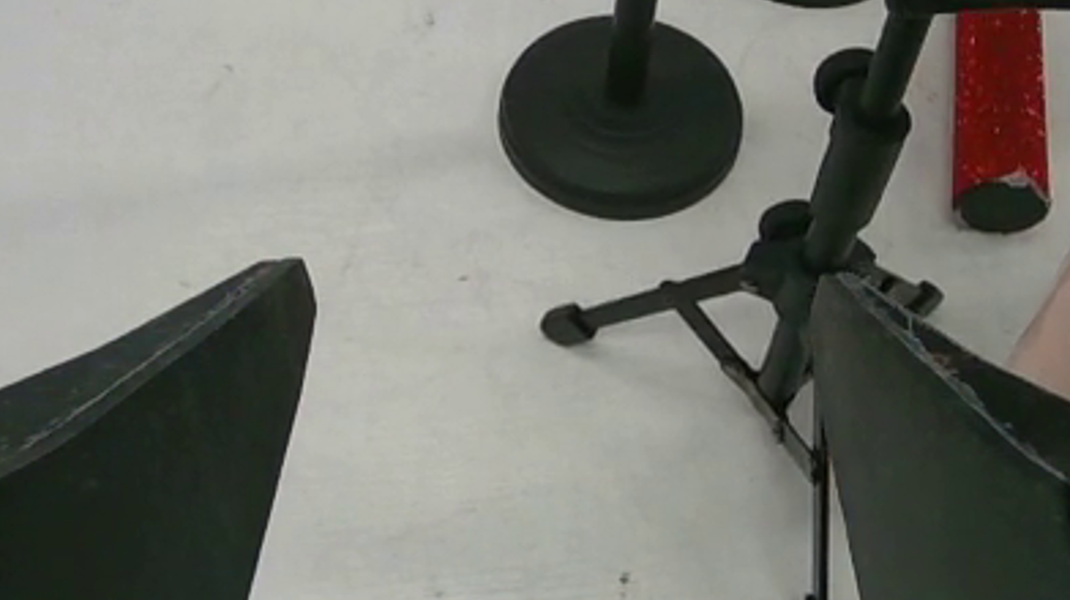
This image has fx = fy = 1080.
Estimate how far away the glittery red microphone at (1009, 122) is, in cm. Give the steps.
Physical size ~ 3.7 cm
Edges: (953, 122), (1044, 122)
Size in the image = 1044 - 953 = 91 px
Distance = focal length * physical size / size in the image = 1080 * 3.7 / 91 = 43.9 cm
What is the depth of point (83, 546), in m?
0.087
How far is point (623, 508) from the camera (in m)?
0.382
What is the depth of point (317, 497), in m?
0.378
